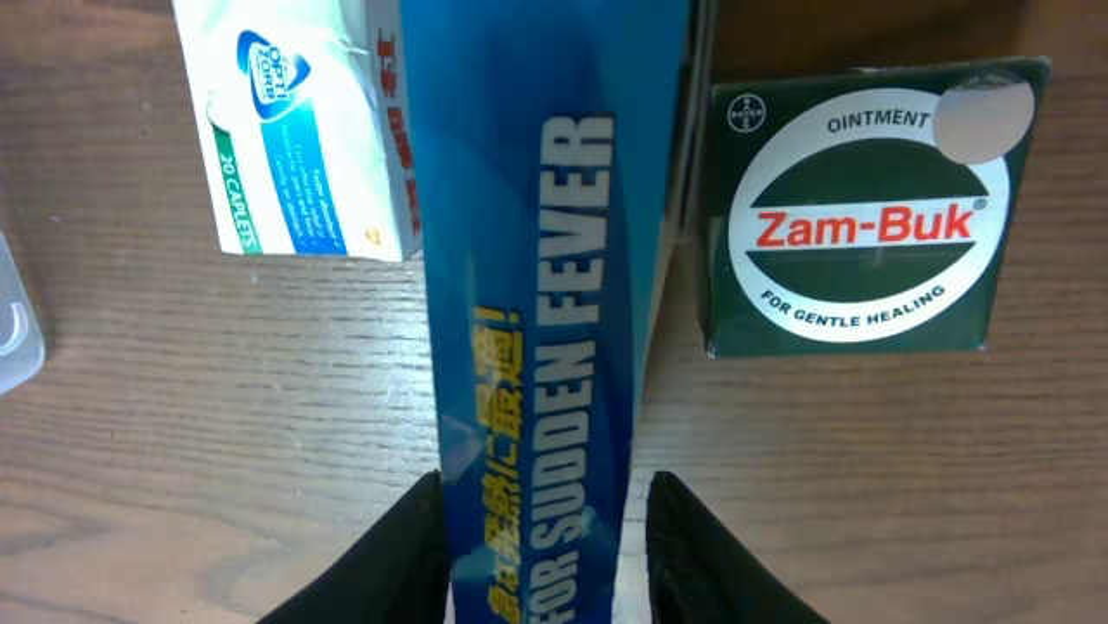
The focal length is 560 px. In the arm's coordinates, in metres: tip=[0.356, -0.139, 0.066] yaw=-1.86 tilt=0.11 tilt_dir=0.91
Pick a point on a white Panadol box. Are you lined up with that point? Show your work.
White Panadol box: pixel (295, 61)
Spot straight below the gripper: (577, 327)
Offset right in the picture ≈ -0.059 m
Offset up in the picture ≈ 0.071 m
Picture right, in the arm's axes = (cos(yaw), sin(yaw)) = (cos(-1.86), sin(-1.86)) = (-0.285, -0.958)
Picture up, in the arm's axes = (-sin(yaw), cos(yaw)) = (0.958, -0.285)
Move = offset right × picture right + offset up × picture up = -0.059 × (-0.285, -0.958) + 0.071 × (0.958, -0.285) = (0.085, 0.036) m
Target = tip + move = (0.356, -0.139) + (0.085, 0.036) = (0.441, -0.103) m
Length of the move = √(0.085² + 0.036²) = 0.092 m
Lined up (within 0.02 m)? 0.092 ≥ 0.02, so no
